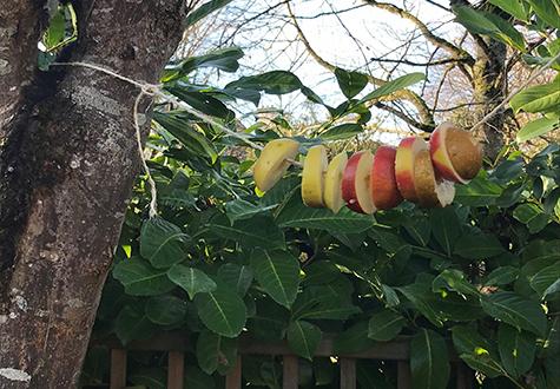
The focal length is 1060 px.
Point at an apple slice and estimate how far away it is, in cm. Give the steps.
Pixel: (358, 183)
Opposite edges: (358, 152), (358, 211)
Apparent size = 211 - 152 = 59 px
True size ≈ 6.4 cm
Distance from the camera = focal length * true size / apparent size = 1060 * 6.4 / 59 = 115.0 cm
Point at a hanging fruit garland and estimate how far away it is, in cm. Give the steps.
Pixel: (379, 172)
Opposite edges: (254, 177), (480, 165)
Apparent size = sqrt((480 - 254)^2 + (177 - 165)^2) = 226 px
True size ≈ 24.3 cm
Distance from the camera = focal length * true size / apparent size = 1060 * 24.3 / 226 = 114.0 cm
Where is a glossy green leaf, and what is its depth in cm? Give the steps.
Pixel: (251, 232)
Opposite edges: (210, 228), (283, 237)
Apparent size = sqrt((283 - 210)^2 + (237 - 228)^2) = 74 px
True size ≈ 11.1 cm
Distance from the camera = focal length * true size / apparent size = 1060 * 11.1 / 74 = 159.0 cm
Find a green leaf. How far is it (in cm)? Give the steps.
Pixel: (322, 218)
Opposite edges: (280, 212), (373, 224)
Apparent size = sqrt((373 - 280)^2 + (224 - 212)^2) = 94 px
True size ≈ 14.0 cm
Distance from the camera = focal length * true size / apparent size = 1060 * 14.0 / 94 = 157.9 cm
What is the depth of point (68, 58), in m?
1.338
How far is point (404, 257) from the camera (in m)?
1.755
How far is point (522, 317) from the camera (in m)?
1.582
